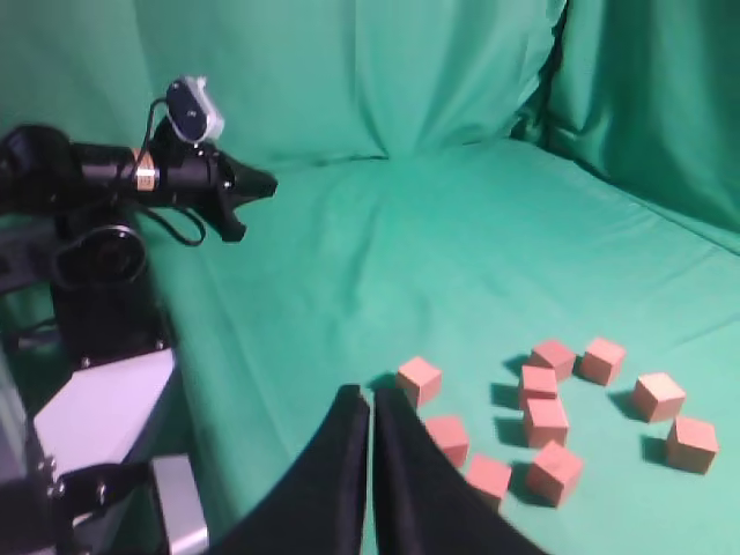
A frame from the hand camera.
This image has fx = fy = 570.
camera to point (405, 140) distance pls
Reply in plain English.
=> 1.053 m.
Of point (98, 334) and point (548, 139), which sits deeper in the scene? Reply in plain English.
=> Point (548, 139) sits farther back.
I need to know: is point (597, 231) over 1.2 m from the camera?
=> No.
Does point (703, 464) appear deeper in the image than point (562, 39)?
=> No.
